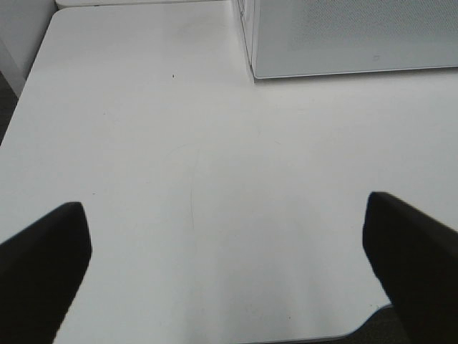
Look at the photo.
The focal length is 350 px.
Query: Please say distance from gripper finger tip until the microwave at x=295, y=37.
Result: 42.4 cm
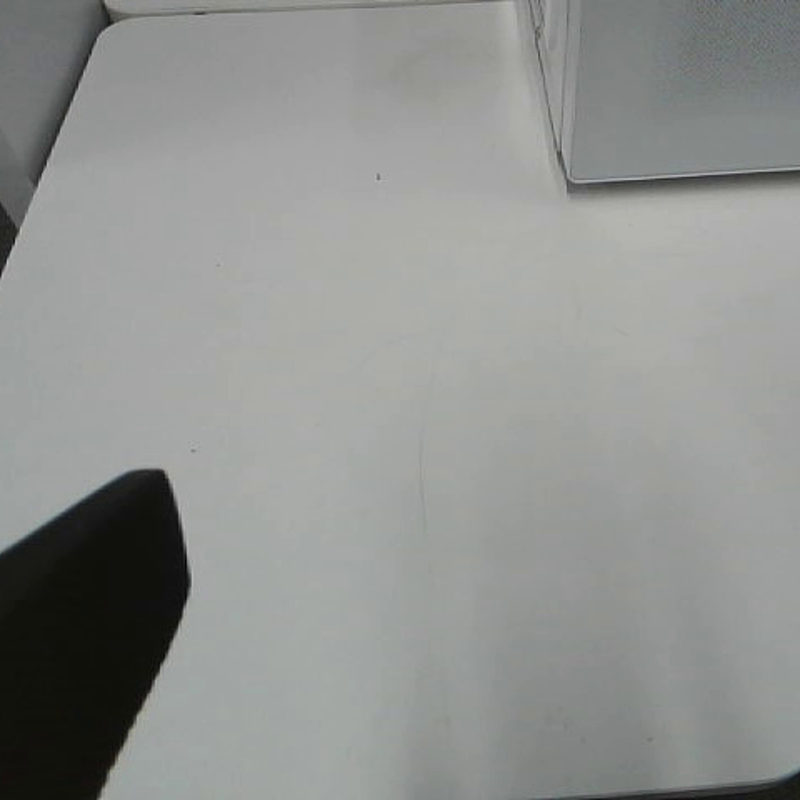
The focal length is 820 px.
Query: Please say distance from gripper finger tip until the microwave at x=662, y=87.
Result: 41.0 cm
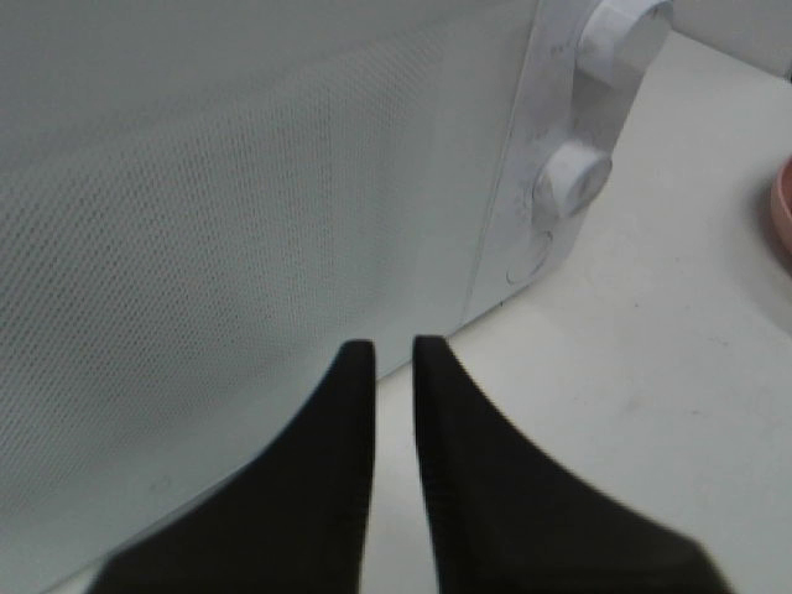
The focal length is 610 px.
Query: Please say distance from gripper finger tip until the microwave at x=245, y=186.
Result: 8.5 cm
